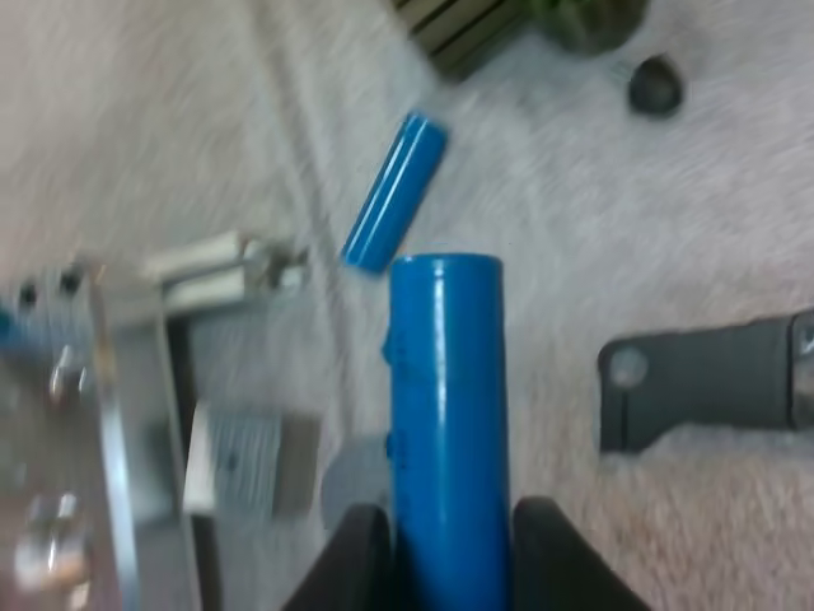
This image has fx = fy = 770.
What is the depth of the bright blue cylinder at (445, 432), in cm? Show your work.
Real size ≈ 1.5 cm
Edges: (389, 434), (506, 431)
Apparent size = √((506 - 389)² + (434 - 431)²) = 117 px
Depth = focal length × real size / apparent size = 770 × 1.5 / 117 = 9.9 cm
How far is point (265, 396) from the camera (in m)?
0.32
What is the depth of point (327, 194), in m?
0.32
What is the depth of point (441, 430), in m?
0.10
